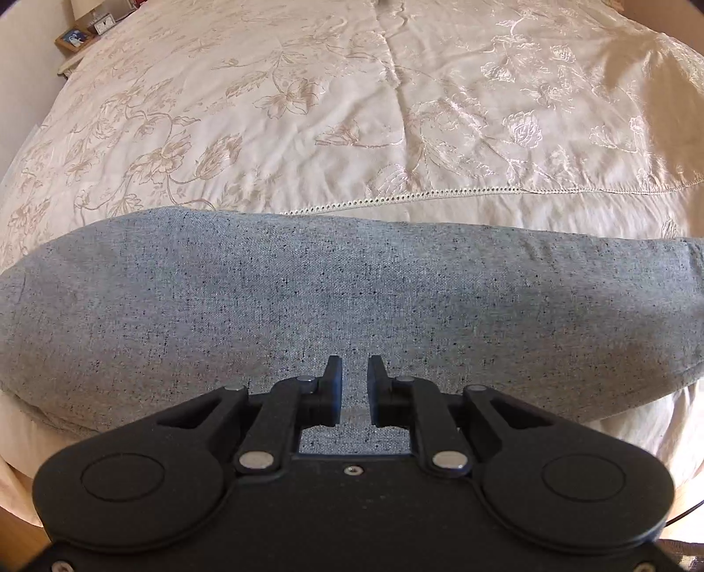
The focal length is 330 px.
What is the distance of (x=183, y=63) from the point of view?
402 millimetres

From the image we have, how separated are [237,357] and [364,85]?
0.317 meters

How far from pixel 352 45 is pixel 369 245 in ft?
1.088

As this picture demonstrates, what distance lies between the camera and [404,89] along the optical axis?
1.060ft

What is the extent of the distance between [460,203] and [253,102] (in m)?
0.264

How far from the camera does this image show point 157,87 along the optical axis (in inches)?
14.99

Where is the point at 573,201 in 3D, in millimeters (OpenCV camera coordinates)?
(210, -83, 259)

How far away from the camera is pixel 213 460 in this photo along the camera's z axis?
0.185 feet

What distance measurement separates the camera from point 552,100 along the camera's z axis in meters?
0.320

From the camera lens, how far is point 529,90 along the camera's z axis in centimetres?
32.7

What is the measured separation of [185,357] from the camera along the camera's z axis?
21.2 cm

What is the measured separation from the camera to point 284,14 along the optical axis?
1.460 ft

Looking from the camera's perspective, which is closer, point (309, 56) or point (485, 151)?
point (485, 151)

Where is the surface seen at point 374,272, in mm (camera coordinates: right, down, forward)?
(13, -10, 230)

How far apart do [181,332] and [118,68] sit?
0.707 m

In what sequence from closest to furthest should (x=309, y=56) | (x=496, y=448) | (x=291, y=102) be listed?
(x=496, y=448) < (x=291, y=102) < (x=309, y=56)

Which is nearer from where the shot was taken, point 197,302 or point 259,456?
point 259,456

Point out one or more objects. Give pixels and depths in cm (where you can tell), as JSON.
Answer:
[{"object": "cream bedspread", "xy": [352, 110], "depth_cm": 31.1}, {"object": "bedside table", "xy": [71, 63]}]
